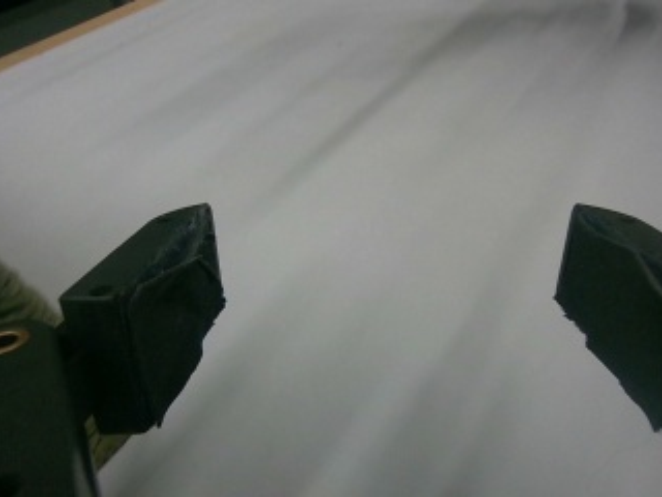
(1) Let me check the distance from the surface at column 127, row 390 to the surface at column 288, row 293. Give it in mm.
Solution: 108 millimeters
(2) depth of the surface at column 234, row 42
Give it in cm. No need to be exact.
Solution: 37 centimeters
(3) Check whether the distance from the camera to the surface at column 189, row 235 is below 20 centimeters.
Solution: Yes
